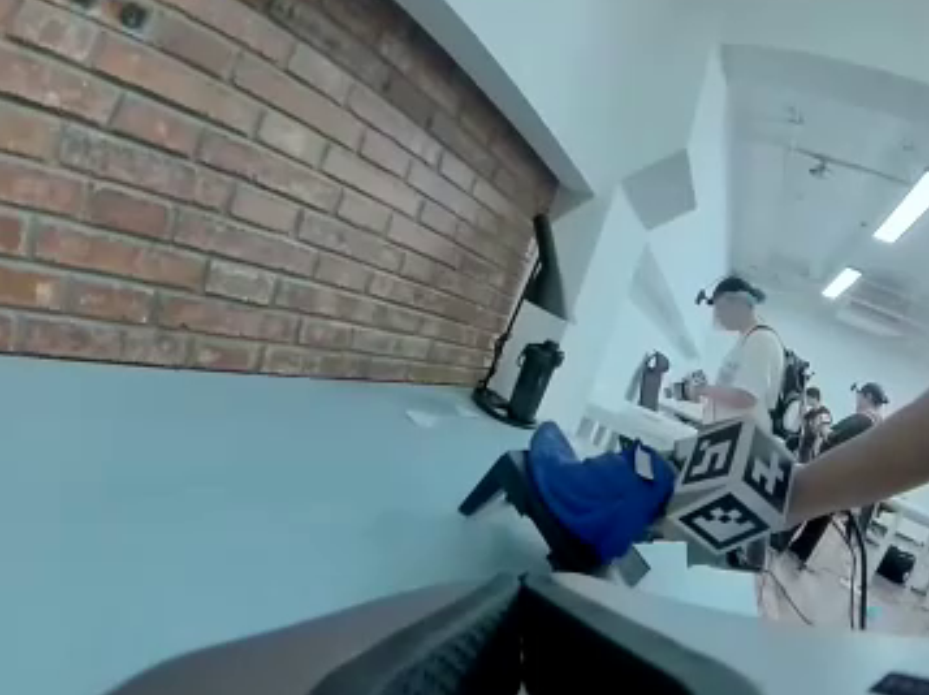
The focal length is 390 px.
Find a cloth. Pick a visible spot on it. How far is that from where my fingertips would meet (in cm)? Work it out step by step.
Where the fingertips would meet: at (545, 555), depth ~ 11.0 cm
Cloth: at (607, 503), depth ~ 35.6 cm
Forward = object depth - fingertip depth = 35.6 - 11.0 = 24.6 cm
Right of the fingertips ~ 7.7 cm
Down from the fingertips ~ 6.8 cm
Distance = sqrt(forward**2 + right**2 + down**2) = sqrt(24.6**2 + 7.7**2 + 6.8**2) = 26.7 cm
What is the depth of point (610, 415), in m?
1.805
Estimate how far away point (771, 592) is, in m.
2.486
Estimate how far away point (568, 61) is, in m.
0.748
